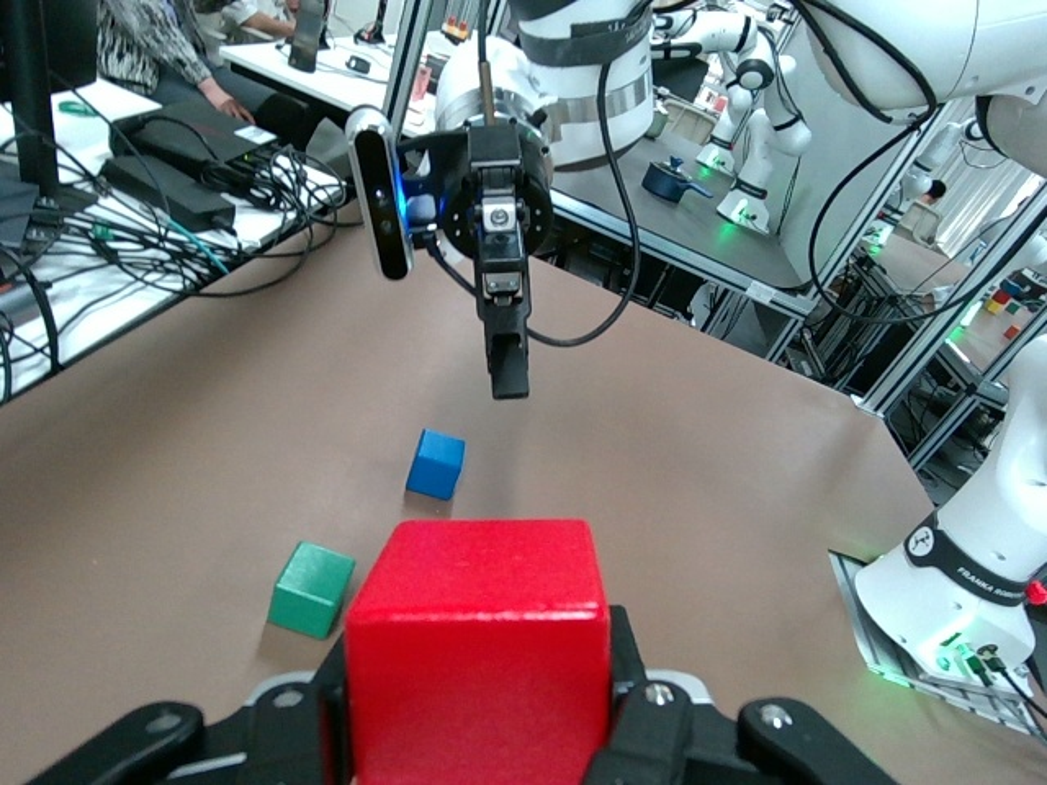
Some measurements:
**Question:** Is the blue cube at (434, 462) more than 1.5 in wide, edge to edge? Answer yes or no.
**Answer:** Yes

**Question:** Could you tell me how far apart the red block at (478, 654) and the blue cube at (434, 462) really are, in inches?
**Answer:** About 22.1 in

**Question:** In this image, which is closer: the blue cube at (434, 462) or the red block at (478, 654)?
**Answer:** The red block

